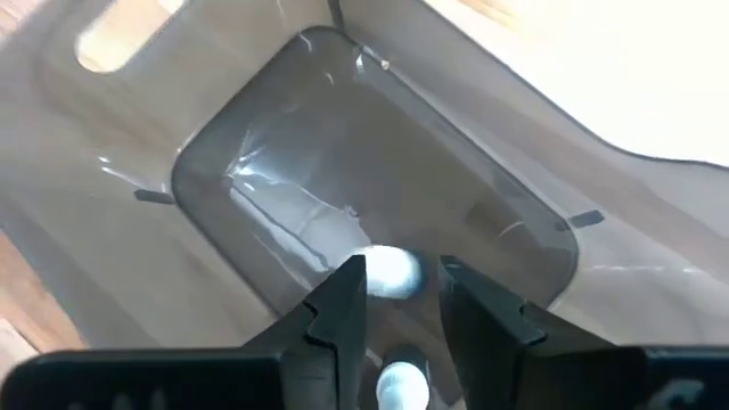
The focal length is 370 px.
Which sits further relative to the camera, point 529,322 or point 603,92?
point 603,92

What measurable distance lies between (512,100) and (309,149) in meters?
0.097

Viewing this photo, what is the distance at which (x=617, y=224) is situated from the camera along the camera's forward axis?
0.154m

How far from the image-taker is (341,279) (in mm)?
86

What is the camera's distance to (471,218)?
16.4cm

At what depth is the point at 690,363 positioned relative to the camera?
0.035 m

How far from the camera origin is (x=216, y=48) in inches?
7.69

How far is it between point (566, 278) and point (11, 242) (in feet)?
0.920

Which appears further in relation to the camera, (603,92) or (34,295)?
(34,295)

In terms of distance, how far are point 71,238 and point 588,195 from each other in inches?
10.06

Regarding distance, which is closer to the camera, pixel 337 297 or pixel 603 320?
pixel 337 297

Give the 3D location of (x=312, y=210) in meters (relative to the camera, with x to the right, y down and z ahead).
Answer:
(-0.027, 0.002, 0.175)

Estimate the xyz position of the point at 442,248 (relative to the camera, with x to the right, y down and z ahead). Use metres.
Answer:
(0.032, 0.019, 0.164)

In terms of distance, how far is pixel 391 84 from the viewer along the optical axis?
7.00 inches

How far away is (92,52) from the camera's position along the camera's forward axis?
0.208 m

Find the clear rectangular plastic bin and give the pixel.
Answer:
(375, 182)

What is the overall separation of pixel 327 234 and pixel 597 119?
131 millimetres

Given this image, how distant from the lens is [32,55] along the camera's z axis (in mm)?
214
